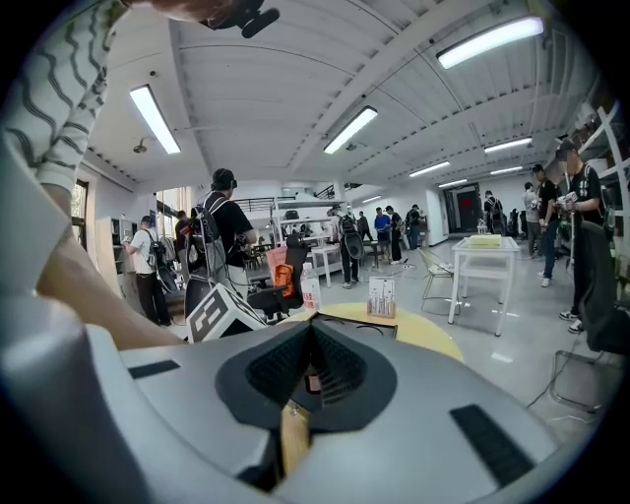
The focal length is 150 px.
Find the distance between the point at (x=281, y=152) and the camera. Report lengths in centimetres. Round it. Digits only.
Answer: 271
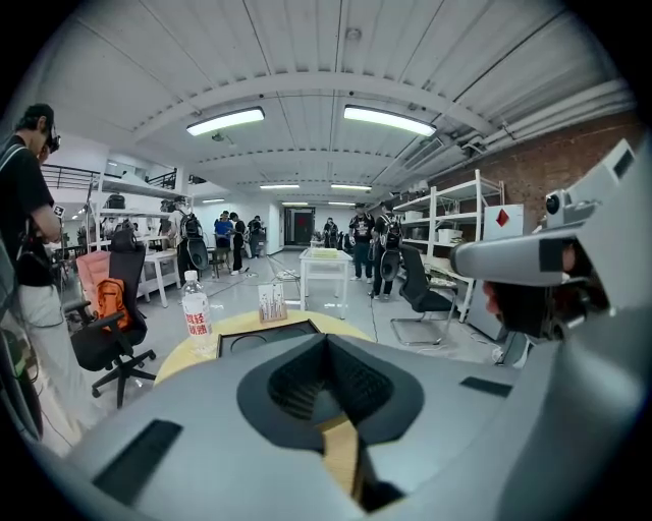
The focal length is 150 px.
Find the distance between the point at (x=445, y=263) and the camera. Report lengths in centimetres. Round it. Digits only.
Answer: 203
